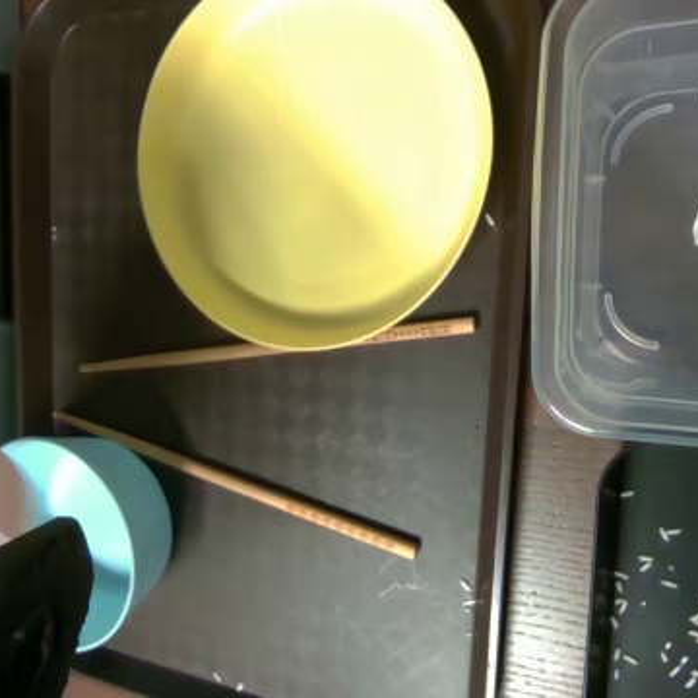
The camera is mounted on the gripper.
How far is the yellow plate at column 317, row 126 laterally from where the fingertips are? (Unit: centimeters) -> Left by 3.9 centimeters.
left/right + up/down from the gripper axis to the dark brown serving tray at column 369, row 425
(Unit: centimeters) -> Left by 1.3 centimeters / down by 9.7 centimeters.
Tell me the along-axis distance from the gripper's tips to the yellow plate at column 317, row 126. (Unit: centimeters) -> 25.4 centimeters.
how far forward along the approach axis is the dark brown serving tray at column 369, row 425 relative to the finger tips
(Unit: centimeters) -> 20.1 centimeters.
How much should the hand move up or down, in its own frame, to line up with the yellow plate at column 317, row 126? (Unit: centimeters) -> Up by 4.1 centimeters.
